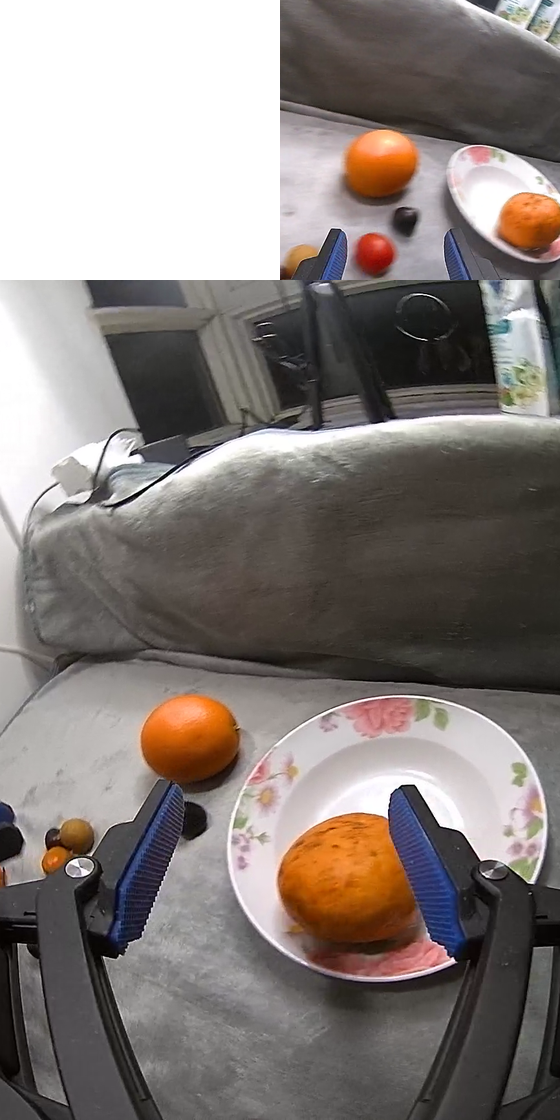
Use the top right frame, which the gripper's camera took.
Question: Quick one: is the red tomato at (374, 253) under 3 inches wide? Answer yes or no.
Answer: yes

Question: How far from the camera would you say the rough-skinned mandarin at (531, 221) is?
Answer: 9.0 inches

